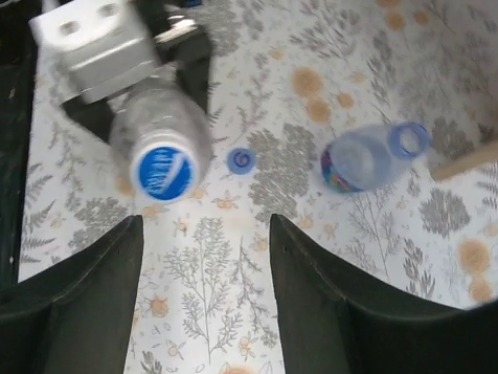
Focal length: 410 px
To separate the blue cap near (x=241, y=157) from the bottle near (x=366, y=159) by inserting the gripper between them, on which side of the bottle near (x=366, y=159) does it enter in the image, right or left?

left

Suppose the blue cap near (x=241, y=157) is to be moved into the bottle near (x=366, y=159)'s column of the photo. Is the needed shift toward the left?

no

